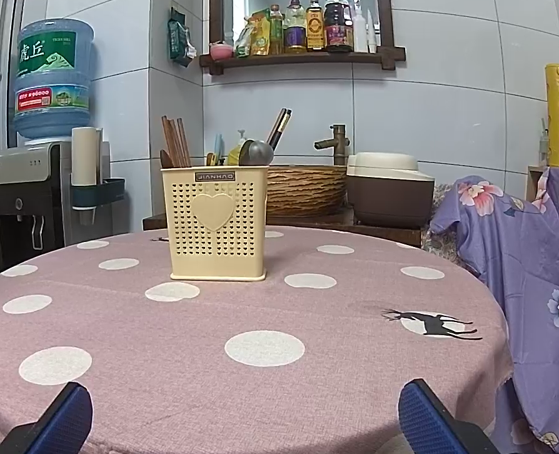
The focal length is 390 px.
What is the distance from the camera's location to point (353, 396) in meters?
0.256

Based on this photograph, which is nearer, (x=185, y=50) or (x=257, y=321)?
(x=257, y=321)

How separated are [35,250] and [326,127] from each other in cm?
108.9

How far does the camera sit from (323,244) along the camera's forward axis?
759 mm

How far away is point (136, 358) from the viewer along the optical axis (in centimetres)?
30.2

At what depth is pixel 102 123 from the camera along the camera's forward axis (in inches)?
46.13

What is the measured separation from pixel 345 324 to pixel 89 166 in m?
0.878

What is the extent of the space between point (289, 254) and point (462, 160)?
0.980 metres

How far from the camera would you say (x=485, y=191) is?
35.42 inches

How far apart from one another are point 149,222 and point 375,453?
3.316ft

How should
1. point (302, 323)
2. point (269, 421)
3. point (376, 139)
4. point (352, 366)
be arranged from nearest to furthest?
point (269, 421) → point (352, 366) → point (302, 323) → point (376, 139)

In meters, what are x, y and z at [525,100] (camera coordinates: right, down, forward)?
(0.949, -0.510, 1.207)

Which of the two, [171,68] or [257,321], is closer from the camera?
[257,321]

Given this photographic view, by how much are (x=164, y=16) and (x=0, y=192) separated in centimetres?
80.0

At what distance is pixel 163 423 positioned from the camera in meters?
0.218

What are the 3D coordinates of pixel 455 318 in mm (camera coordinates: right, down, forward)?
(201, 97, 395)

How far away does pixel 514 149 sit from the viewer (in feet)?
4.113

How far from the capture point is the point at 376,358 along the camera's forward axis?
0.313 meters

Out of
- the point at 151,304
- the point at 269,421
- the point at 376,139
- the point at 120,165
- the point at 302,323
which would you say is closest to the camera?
the point at 269,421

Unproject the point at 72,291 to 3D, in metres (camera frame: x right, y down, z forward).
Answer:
(-0.281, 0.083, 0.464)

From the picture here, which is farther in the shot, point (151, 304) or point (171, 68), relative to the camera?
point (171, 68)

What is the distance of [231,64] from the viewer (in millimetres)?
1390

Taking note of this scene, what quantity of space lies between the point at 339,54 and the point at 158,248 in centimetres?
96.1
